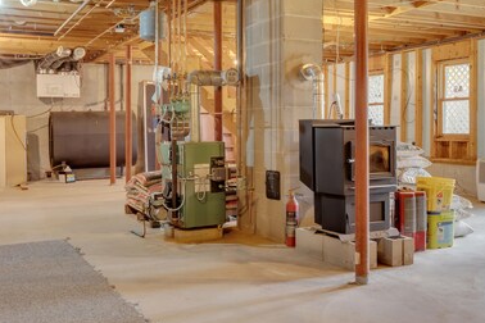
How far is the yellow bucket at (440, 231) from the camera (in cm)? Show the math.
Edge pixels: (440, 211), (440, 248)
Physical span ≈ 34.4 cm
Span in pixels = 248 − 211 = 37 px
Focal length ≈ 570 px
Distance = focal length × physical span / span in pixels = 570 × 34.4 / 37 = 529.9 cm
